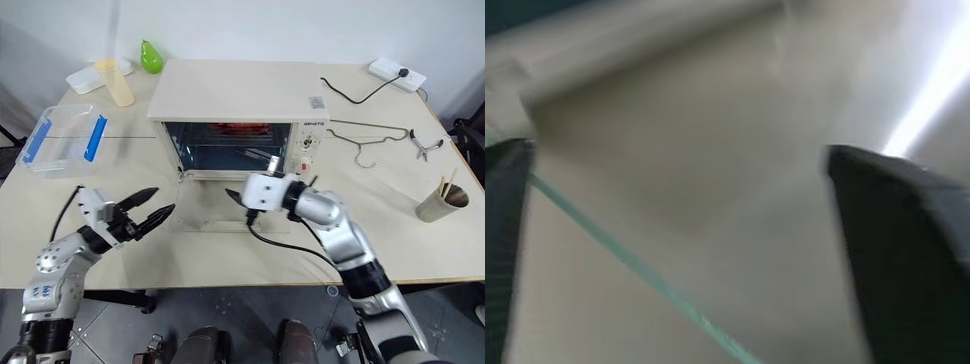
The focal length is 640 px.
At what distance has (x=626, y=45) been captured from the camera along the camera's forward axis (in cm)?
22.5

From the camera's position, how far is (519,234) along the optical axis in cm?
8.7

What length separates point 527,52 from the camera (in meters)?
0.194

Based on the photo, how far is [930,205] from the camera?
0.078m

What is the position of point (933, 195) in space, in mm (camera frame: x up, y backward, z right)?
(-1, -81, 24)

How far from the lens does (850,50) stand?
308 millimetres

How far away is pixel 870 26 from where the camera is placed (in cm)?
33.0

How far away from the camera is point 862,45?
1.030 ft

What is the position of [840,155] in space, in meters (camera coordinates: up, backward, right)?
(0.004, -0.104, 0.017)

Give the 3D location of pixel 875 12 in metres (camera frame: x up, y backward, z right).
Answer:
(0.091, -0.343, 0.078)

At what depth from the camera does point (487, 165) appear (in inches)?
3.24

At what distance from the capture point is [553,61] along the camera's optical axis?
0.198m
